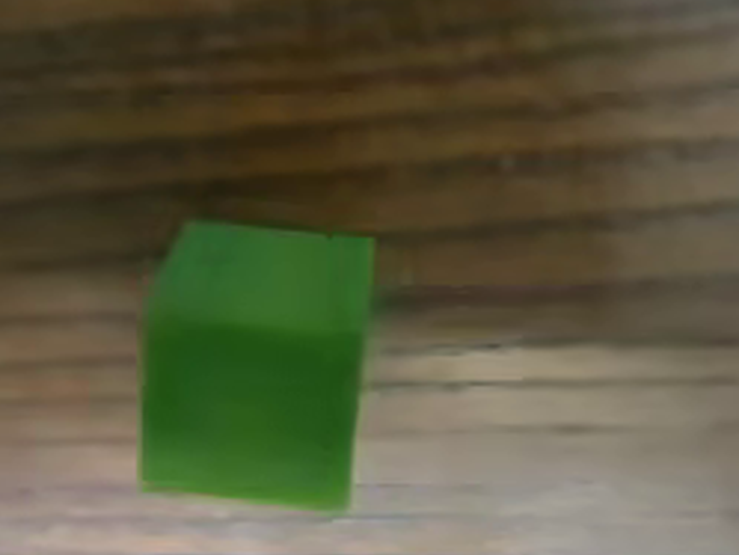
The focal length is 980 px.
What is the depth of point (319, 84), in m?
0.124
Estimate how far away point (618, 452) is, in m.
0.143
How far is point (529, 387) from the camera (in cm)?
14.0
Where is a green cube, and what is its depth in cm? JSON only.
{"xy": [256, 363], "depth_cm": 11.0}
